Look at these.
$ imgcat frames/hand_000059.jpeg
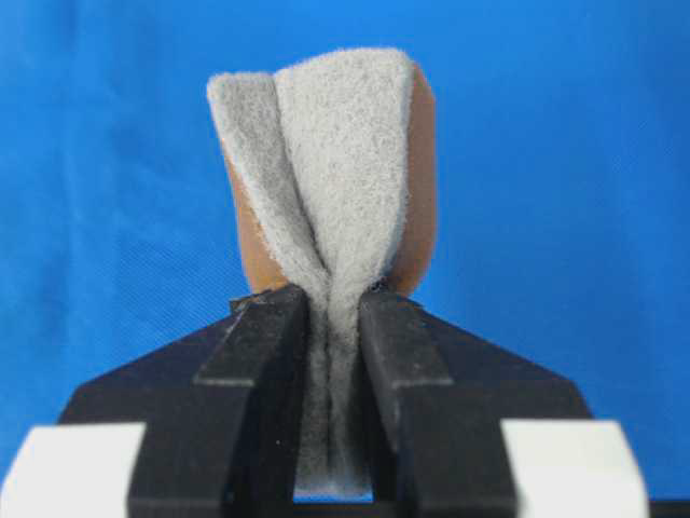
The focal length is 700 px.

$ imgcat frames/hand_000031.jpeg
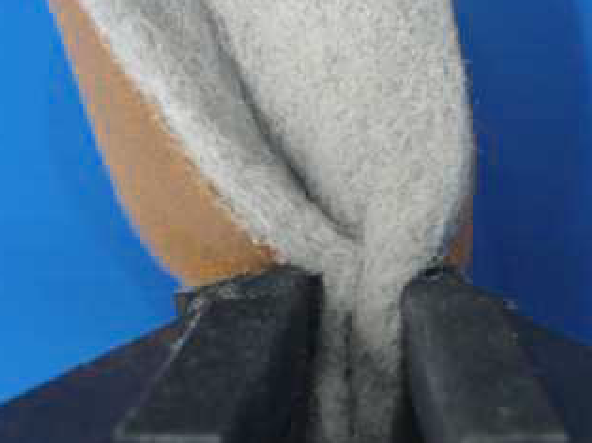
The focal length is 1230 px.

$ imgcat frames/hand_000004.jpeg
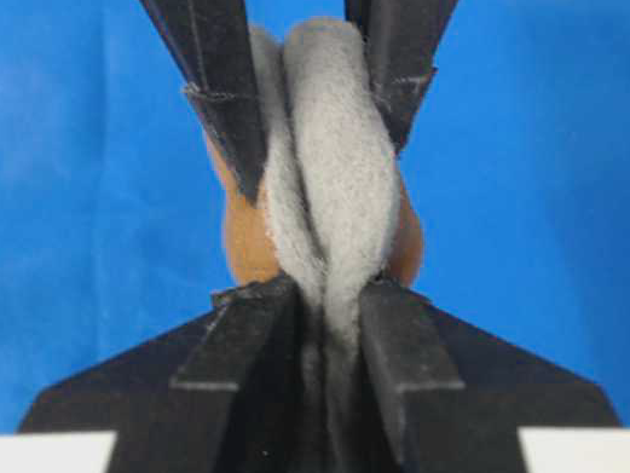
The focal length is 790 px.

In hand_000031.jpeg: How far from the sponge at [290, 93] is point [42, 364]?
2.1 inches
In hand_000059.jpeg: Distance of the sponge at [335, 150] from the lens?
6.1 inches
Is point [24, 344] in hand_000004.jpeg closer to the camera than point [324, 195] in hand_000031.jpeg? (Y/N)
N
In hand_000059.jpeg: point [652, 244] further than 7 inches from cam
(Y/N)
Y
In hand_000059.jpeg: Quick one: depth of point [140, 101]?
12.4 inches
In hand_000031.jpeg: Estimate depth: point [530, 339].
4.2 inches
